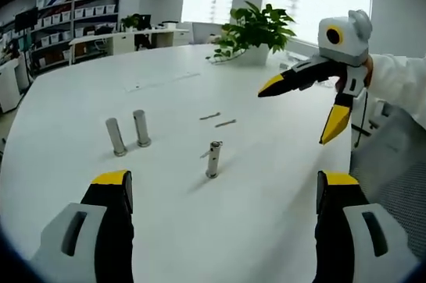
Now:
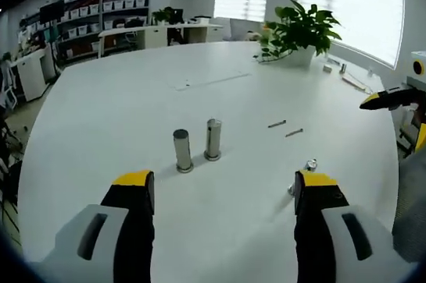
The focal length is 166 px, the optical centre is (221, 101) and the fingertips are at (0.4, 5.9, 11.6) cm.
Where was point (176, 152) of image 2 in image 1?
[110, 138]
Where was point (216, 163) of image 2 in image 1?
[147, 149]
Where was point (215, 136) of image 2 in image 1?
[140, 124]
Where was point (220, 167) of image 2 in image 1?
[152, 153]
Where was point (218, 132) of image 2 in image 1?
[142, 121]
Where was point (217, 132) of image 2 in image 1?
[141, 121]
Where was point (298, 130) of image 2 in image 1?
[231, 121]
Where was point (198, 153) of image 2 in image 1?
[132, 142]
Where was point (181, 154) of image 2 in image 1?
[115, 142]
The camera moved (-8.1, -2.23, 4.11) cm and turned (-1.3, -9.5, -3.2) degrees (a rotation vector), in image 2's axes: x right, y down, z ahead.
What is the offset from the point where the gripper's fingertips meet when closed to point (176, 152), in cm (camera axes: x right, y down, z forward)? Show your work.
In image 1: (110, 138)
Lens distortion: too large to triangulate
Depth by eye ≈ 20.2 cm
Right of the camera ≈ -5.8 cm
Down from the camera ≈ 6.6 cm
From the fingertips = (right, down, depth) - fingertips = (-5.8, 6.6, 20.2) - (0.4, 5.9, 11.6) = (-6.2, 0.7, 8.6) cm
Between the fingers? no
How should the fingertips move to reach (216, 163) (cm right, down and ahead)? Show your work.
In image 1: (147, 149)
Lens distortion: too large to triangulate
Depth by eye ≈ 23.8 cm
Right of the camera ≈ -0.7 cm
Down from the camera ≈ 9.3 cm
From the fingertips = (right, down, depth) - fingertips = (-0.7, 9.3, 23.8) - (0.4, 5.9, 11.6) = (-1.1, 3.4, 12.2) cm
Between the fingers? no
